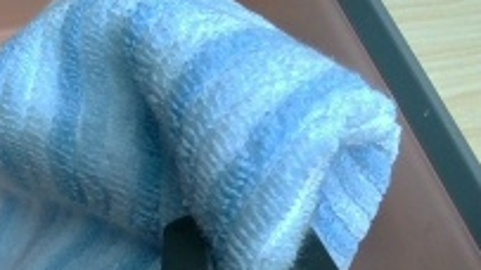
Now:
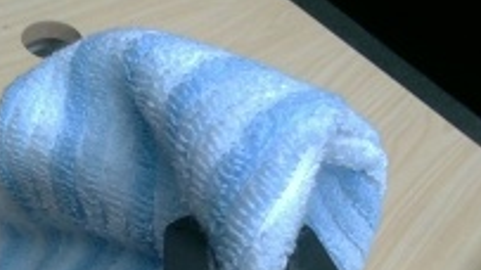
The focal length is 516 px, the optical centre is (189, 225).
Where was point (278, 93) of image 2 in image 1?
moved
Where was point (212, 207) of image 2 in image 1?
moved
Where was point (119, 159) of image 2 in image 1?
moved
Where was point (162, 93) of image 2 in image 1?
moved
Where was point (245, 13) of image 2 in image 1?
out of view
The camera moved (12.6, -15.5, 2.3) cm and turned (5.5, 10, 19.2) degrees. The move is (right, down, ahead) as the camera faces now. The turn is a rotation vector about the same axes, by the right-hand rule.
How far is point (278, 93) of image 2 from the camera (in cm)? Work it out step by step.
Match in image 1: it moved, so can't triangulate
Depth ≈ 9.5 cm
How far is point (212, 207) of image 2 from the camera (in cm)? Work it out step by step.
Match in image 1: it moved, so can't triangulate
Depth ≈ 9.0 cm
